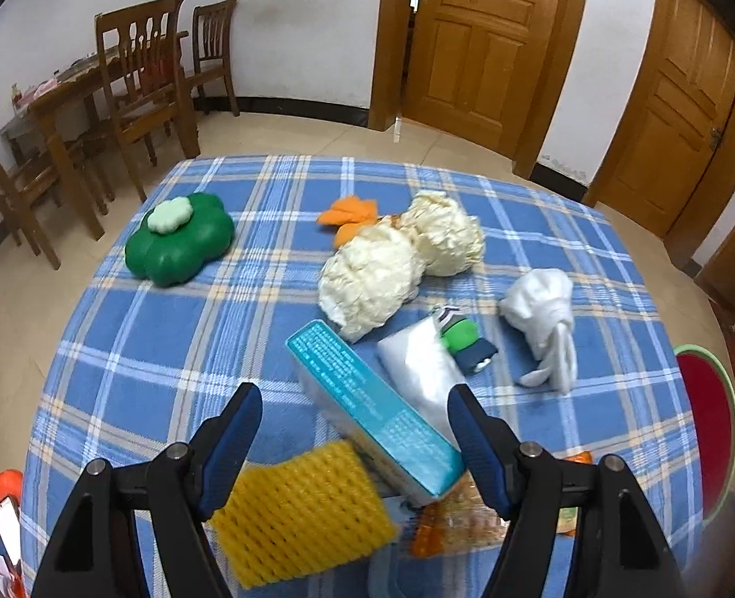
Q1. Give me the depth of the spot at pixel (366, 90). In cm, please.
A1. about 150 centimeters

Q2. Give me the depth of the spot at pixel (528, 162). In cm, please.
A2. about 144 centimeters

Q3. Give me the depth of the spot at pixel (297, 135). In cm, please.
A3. about 157 centimeters

